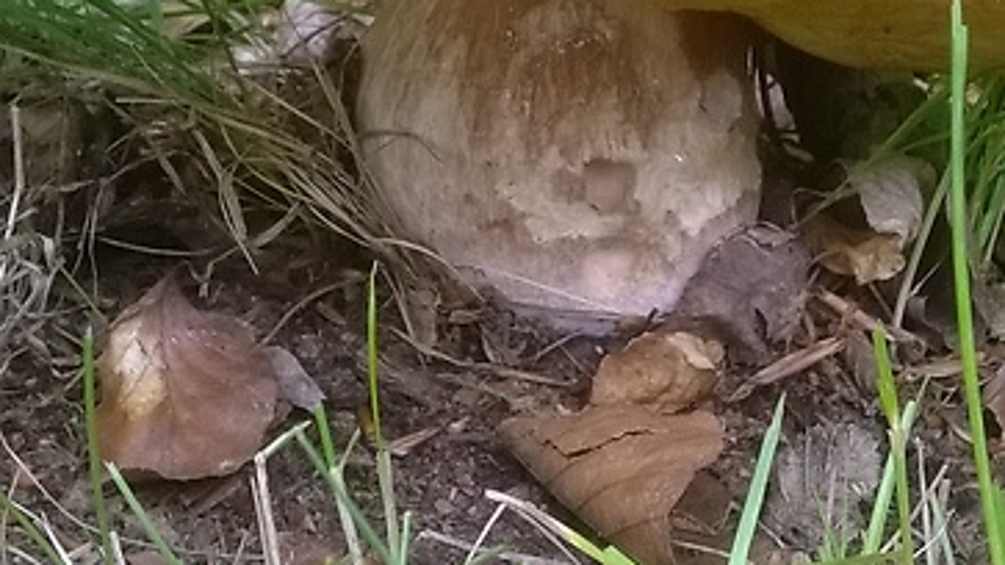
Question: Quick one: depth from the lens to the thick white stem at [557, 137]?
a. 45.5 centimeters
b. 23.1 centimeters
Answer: a. 45.5 centimeters

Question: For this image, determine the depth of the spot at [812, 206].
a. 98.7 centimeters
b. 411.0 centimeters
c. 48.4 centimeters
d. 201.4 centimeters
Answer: c. 48.4 centimeters

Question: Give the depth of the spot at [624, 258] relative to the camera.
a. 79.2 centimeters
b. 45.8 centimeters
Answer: b. 45.8 centimeters

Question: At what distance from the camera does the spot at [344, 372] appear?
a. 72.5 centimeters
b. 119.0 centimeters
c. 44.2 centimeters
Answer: c. 44.2 centimeters

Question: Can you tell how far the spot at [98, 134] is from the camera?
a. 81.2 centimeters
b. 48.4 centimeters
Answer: b. 48.4 centimeters

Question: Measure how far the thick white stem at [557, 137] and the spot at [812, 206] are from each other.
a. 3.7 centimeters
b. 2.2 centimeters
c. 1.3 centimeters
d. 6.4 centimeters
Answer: d. 6.4 centimeters

